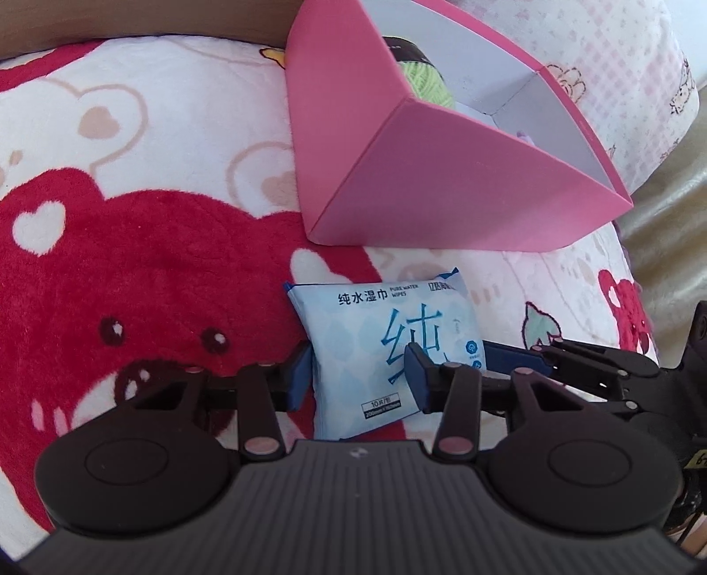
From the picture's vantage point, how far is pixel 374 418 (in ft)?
0.46

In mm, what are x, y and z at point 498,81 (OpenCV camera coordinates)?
(169, -227, 319)

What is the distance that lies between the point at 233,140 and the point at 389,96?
4.93 inches

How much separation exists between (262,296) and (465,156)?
116mm

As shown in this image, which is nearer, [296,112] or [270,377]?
[270,377]

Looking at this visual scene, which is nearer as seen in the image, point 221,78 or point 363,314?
point 363,314

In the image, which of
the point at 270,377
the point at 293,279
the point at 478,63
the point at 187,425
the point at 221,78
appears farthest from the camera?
the point at 478,63

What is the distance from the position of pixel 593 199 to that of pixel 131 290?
0.974 ft

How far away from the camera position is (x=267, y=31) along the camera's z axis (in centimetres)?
22.9

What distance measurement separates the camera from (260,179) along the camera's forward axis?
0.615 ft

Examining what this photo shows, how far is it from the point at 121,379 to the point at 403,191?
15.5 cm

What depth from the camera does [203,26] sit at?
0.658ft

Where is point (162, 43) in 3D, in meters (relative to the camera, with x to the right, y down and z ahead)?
(-0.163, -0.193, 0.191)

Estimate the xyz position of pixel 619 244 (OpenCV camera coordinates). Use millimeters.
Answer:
(464, -50, 445)

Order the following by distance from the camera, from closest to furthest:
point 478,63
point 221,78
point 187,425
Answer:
point 187,425
point 221,78
point 478,63

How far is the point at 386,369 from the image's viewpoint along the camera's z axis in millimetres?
147

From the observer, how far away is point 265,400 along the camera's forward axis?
8.0cm

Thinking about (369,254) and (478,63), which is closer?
(369,254)

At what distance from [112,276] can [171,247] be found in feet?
0.12

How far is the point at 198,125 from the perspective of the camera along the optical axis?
18.1 cm

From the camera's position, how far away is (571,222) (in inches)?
9.17

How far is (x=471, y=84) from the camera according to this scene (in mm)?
324

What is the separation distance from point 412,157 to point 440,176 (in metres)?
0.02
